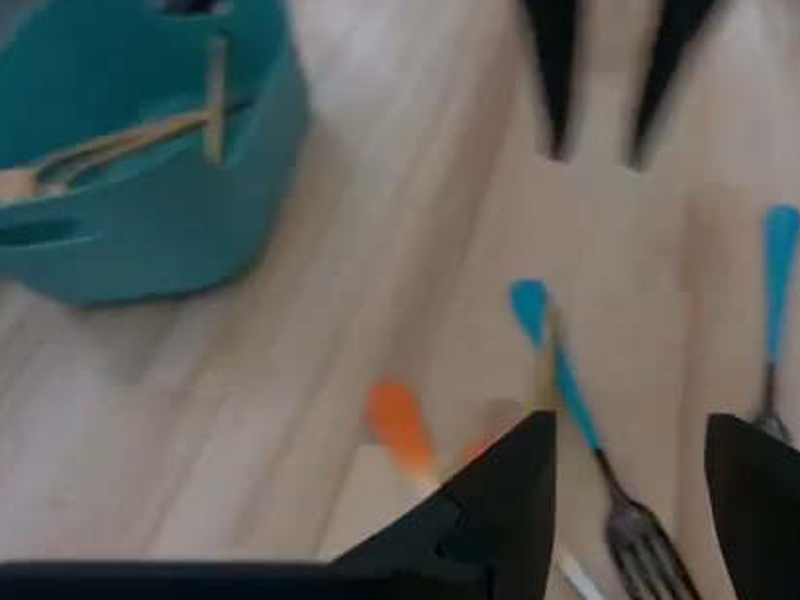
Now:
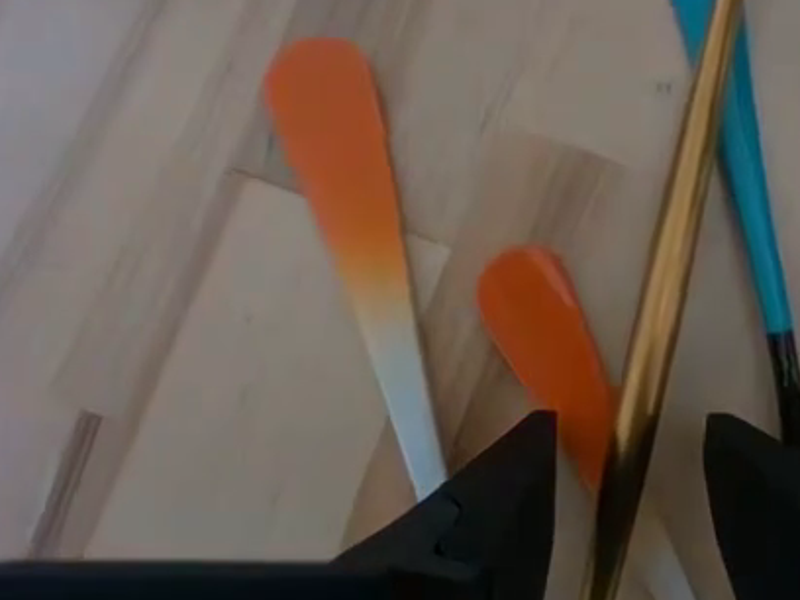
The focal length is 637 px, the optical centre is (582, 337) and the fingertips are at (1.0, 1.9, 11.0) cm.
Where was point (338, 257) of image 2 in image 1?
[400, 462]
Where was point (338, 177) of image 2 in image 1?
[399, 433]
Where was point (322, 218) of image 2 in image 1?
[392, 449]
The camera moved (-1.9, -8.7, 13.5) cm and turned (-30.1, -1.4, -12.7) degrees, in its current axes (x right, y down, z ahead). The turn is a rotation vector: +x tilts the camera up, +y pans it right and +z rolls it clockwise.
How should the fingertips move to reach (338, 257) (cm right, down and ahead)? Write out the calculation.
In image 1: (400, 462)
Lens distortion: small
With the camera's turn undone = (400, 462) rotated by (30.1, 1.4, 12.7) degrees = (422, 76)
Disparity in y = 76 - 257 = -181 px
Pixels from centre = 76 - 337 = -261 px
Depth = (focal length · move down - pixels from centre · move ahead) / disparity = (637 · (-8.7) - (-261) · 13.5) / (-181) = (-5541.9 - (-3523.5)) / (-181) = -2018.4 / (-181) = 11.2 cm
Right of the camera = (x - centre x) · depth / focal length = (338 - 582) · 11.2 / 637 = -4.3 cm
Down from the camera = (y - centre y) · depth / focal length = (257 - 337) · 11.2 / 637 = -1.4 cm
Offset = (right, down, depth) - fingertips = (-4.3, -1.4, 11.2) - (1.0, 1.9, 11.0) = (-5.3, -3.3, 0.2) cm
Between the fingers? no
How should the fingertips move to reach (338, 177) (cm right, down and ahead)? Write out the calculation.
In image 1: (399, 433)
Lens distortion: small
With the camera's turn undone = (399, 433) rotated by (30.1, 1.4, 12.7) degrees = (424, 43)
Disparity in y = 43 - 177 = -134 px
Pixels from centre = 43 - 337 = -294 px
Depth = (focal length · move down - pixels from centre · move ahead) / disparity = (637 · (-8.7) - (-294) · 13.5) / (-134) = (-5541.9 - (-3969)) / (-134) = -1572.9 / (-134) = 11.7 cm
Right of the camera = (x - centre x) · depth / focal length = (338 - 582) · 11.7 / 637 = -4.5 cm
Down from the camera = (y - centre y) · depth / focal length = (177 - 337) · 11.7 / 637 = -2.9 cm
Offset = (right, down, depth) - fingertips = (-4.5, -2.9, 11.7) - (1.0, 1.9, 11.0) = (-5.5, -4.8, 0.7) cm
Between the fingers? no
